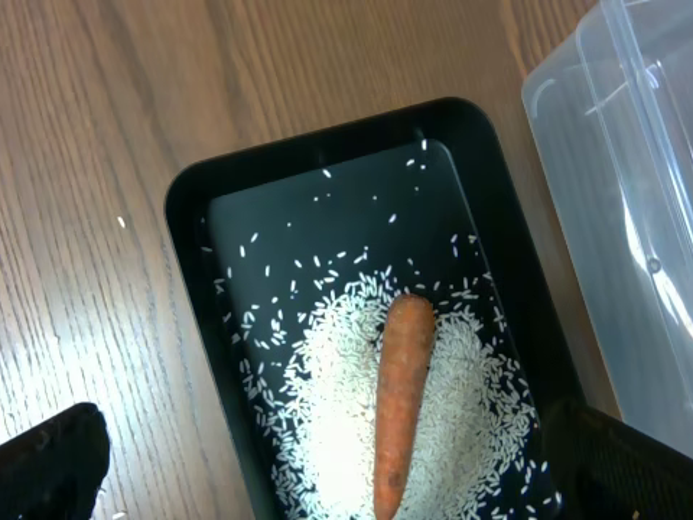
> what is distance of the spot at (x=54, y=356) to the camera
about 25.2 centimetres
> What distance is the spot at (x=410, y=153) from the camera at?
about 29.8 centimetres
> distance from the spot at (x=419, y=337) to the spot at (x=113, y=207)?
about 19.0 centimetres
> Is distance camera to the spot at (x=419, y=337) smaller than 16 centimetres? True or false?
false
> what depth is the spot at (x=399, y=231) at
about 29.2 centimetres
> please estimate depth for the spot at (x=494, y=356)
about 29.5 centimetres
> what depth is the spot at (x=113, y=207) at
about 26.6 centimetres
